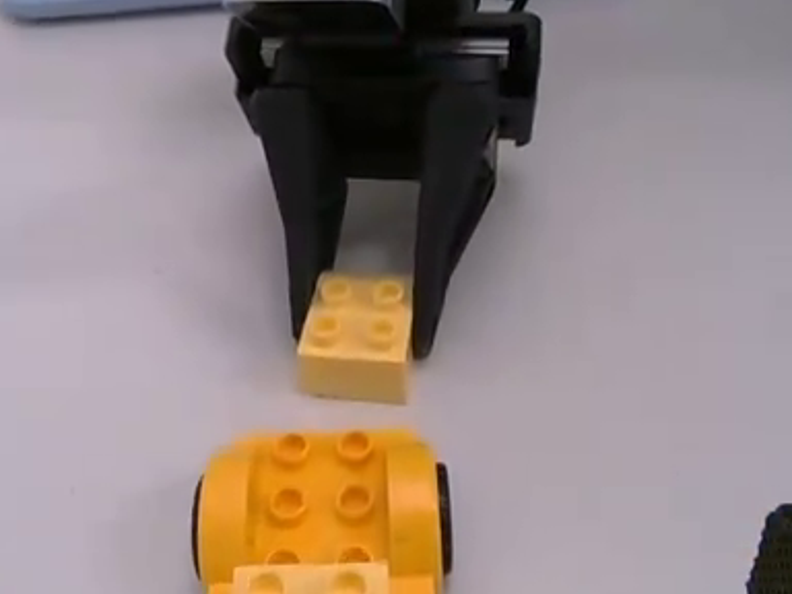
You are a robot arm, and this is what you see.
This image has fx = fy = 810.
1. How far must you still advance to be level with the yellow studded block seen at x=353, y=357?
128 millimeters.
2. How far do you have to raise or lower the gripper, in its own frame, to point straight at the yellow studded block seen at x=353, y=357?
Down 55 millimeters.
